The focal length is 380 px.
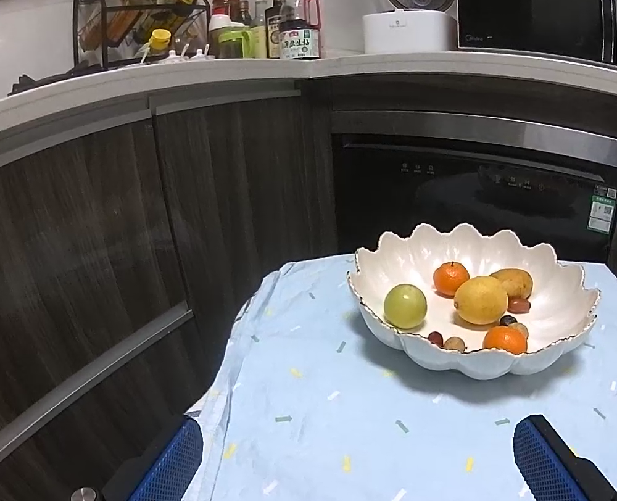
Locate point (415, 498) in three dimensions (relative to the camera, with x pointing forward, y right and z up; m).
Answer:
(0.217, 0.072, -0.173)

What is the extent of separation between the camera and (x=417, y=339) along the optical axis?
0.290 metres

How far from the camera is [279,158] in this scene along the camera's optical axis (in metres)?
0.759

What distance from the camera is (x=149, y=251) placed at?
0.554 meters

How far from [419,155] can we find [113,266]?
0.575m

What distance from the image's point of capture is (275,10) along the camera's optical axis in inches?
32.95

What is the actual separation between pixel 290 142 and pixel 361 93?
0.179 meters

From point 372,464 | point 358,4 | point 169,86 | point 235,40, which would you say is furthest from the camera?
point 358,4

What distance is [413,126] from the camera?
0.691 meters

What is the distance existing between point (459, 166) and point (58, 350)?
736 millimetres

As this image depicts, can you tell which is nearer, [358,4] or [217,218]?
[217,218]

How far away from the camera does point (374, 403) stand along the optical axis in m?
0.313

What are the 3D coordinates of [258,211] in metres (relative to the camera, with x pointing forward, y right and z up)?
(0.741, -0.098, 0.077)

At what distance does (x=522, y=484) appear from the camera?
0.679 ft

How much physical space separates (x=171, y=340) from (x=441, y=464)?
1.643ft

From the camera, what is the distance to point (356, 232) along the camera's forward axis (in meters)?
0.867

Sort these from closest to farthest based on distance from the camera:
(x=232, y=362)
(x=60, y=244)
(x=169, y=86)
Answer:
(x=232, y=362), (x=60, y=244), (x=169, y=86)

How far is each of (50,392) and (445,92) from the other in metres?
0.812

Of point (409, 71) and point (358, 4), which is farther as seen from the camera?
point (358, 4)

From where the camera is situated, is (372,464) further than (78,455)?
No

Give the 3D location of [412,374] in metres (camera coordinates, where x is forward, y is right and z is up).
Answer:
(0.342, 0.100, -0.119)

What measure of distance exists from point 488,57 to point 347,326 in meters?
0.499

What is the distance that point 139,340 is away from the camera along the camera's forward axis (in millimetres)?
558
